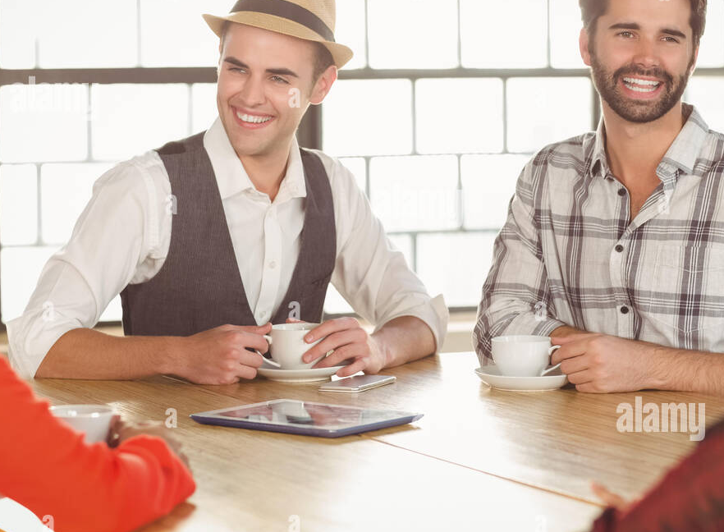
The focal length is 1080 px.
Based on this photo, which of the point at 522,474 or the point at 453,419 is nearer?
the point at 522,474

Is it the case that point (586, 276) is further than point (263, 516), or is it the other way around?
point (586, 276)

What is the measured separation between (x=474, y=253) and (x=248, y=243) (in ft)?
6.57

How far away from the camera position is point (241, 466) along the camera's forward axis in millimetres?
1343

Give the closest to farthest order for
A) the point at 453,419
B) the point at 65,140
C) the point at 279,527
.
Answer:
1. the point at 279,527
2. the point at 453,419
3. the point at 65,140

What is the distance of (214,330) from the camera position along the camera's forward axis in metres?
1.93

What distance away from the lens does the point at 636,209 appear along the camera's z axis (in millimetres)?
2248

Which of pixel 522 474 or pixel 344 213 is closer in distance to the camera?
pixel 522 474

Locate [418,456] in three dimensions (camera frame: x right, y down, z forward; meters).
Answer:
(0.07, 0.24, 1.40)

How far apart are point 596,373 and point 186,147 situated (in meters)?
1.08

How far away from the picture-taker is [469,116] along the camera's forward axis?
4.28 metres

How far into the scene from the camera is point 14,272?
4021mm

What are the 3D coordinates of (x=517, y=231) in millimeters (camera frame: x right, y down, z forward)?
(348, -78, 2402)

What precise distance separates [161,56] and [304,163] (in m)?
1.67

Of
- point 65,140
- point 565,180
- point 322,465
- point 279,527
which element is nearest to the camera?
point 279,527

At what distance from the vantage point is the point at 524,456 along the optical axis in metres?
1.37

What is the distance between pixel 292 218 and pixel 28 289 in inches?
73.9

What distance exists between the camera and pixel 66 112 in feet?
13.2

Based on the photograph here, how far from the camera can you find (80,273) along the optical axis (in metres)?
2.14

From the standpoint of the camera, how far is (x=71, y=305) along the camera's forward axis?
2.10 m

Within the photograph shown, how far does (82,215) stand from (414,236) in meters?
2.16

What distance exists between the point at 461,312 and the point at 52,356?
249cm

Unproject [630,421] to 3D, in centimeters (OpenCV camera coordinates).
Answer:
(40, 23, 158)
